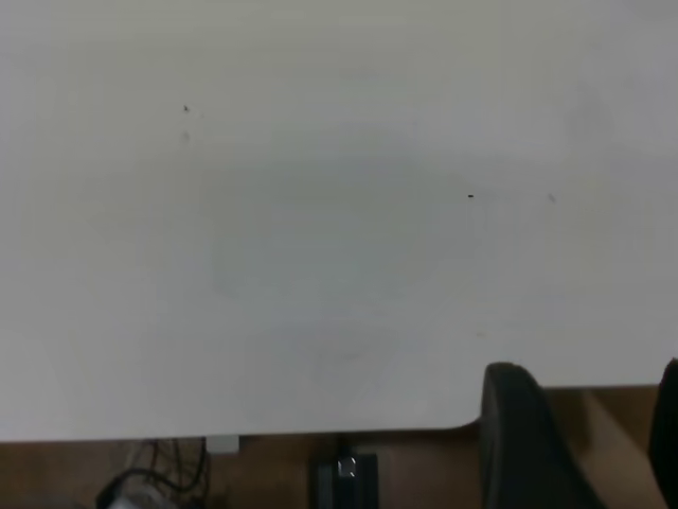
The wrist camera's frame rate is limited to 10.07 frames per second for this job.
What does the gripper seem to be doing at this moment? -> Hovering over a bare surface; no clear task
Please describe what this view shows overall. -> A plain, pale surface with a few small dark marks fills most of the view. Below its edge is a brown area with some dark cables and a black object. Dark gripper fingers reach in from the lower right.
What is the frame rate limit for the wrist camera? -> 10.07 frames per second
the depth at the white table @ <317, 212> in cm? -> The depth is 45.7 cm.
